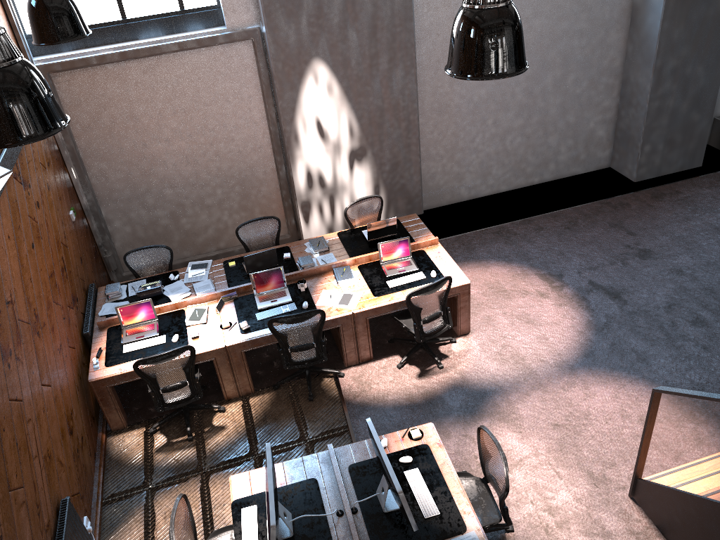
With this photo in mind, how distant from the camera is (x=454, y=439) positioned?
6.05 m

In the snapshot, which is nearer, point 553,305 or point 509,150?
point 553,305

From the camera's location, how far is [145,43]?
24.7 ft

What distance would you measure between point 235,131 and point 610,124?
19.6 feet

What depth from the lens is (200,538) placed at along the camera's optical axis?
5442 millimetres

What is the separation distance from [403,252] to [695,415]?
374 cm

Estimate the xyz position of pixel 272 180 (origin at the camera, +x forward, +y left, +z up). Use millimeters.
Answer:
(8908, 1251, 1281)

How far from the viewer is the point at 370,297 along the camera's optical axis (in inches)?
270

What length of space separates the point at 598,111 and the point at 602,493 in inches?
257

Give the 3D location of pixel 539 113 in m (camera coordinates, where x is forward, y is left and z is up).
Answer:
(9.59, -2.76, 2.41)

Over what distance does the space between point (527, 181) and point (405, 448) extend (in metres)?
6.32

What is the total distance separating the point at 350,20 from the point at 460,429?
5.06m

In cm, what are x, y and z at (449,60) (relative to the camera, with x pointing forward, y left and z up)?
(331, -48, 111)

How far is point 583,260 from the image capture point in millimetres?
8308

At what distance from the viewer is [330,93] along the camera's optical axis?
815cm

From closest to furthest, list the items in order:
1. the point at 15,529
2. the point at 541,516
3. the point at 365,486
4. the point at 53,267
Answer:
the point at 15,529 → the point at 365,486 → the point at 541,516 → the point at 53,267

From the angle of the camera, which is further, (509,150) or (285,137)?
(509,150)

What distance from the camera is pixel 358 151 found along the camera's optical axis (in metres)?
8.69

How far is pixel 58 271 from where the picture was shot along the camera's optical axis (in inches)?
256

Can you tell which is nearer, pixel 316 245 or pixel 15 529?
pixel 15 529

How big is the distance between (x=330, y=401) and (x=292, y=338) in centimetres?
83

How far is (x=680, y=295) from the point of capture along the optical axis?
7514mm

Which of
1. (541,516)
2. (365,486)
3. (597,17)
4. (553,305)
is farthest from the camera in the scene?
(597,17)
